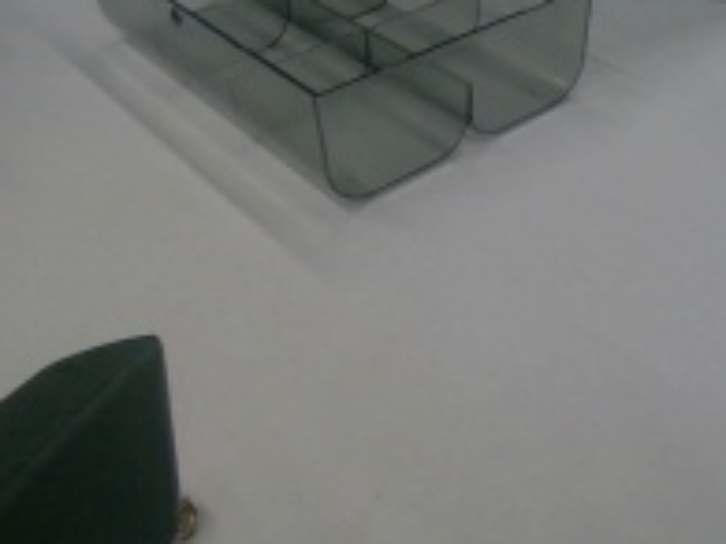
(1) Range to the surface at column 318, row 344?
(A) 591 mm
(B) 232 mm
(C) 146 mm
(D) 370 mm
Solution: (B) 232 mm
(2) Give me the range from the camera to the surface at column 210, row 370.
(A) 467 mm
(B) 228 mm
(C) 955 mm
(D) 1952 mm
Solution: (B) 228 mm
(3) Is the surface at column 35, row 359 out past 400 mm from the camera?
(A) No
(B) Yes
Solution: (A) No
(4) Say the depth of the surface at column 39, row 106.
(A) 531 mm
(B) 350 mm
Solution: (B) 350 mm
